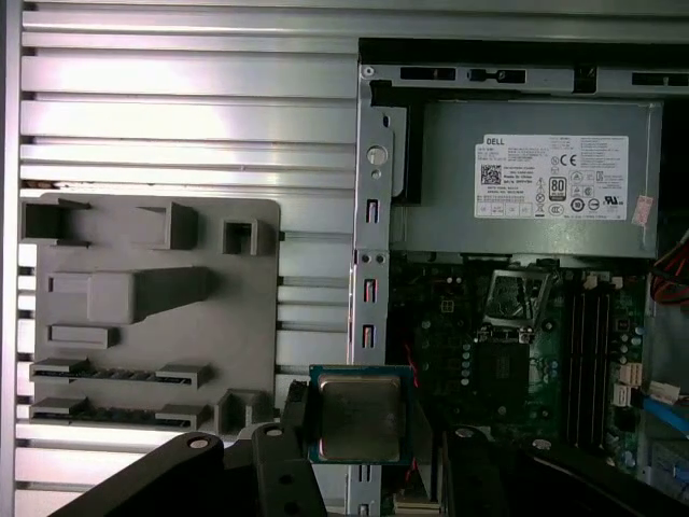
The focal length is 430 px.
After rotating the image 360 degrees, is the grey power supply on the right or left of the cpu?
right
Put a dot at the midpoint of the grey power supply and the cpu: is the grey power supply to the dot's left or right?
right
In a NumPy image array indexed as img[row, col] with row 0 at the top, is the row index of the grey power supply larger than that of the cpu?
no
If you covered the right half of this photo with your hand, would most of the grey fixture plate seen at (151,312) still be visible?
yes
